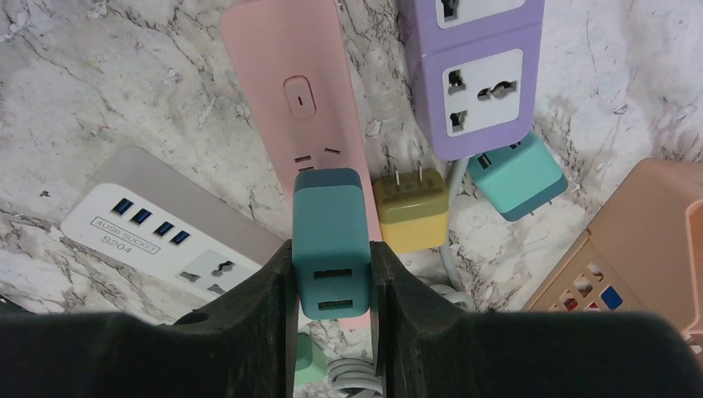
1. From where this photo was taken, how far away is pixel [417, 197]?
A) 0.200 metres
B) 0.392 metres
A
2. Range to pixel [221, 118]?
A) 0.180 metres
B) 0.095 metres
A
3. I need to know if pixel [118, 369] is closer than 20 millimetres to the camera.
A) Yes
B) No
B
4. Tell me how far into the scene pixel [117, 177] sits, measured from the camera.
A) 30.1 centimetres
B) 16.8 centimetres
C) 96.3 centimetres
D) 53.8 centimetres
B
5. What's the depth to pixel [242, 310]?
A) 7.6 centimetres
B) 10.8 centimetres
A
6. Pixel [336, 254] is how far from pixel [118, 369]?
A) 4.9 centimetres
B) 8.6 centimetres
B
